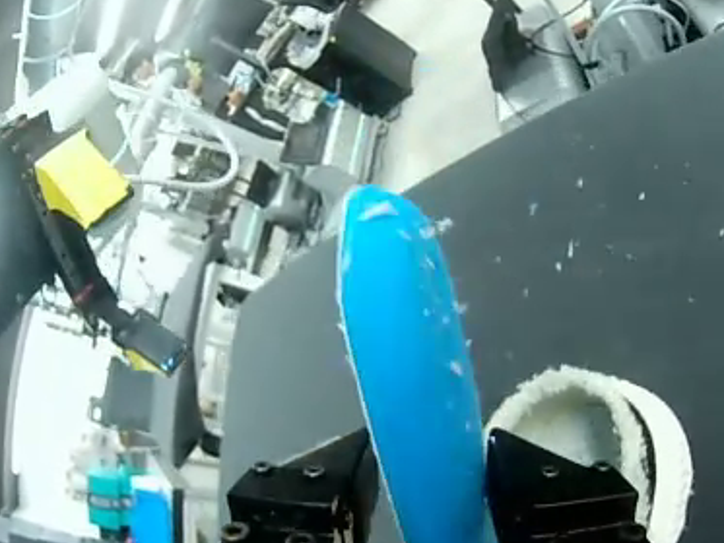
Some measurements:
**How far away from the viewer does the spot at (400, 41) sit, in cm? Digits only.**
212.7

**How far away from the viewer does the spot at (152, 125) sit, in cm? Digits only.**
154.8

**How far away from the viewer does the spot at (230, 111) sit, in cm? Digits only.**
220.7

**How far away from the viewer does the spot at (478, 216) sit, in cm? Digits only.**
24.5

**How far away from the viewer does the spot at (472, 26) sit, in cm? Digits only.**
179.1

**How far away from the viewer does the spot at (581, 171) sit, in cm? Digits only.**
18.8

